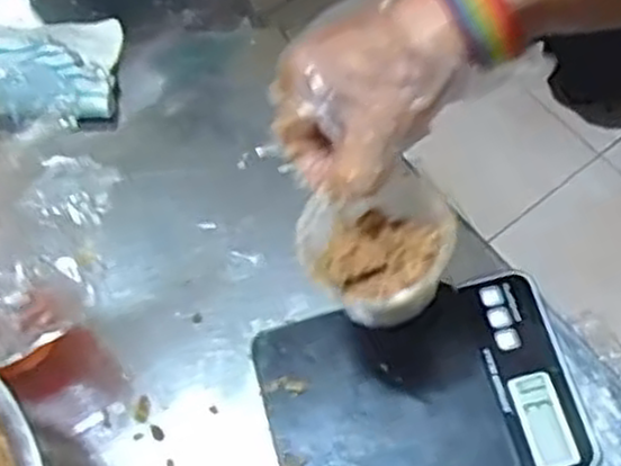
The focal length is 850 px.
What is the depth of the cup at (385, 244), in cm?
40.9
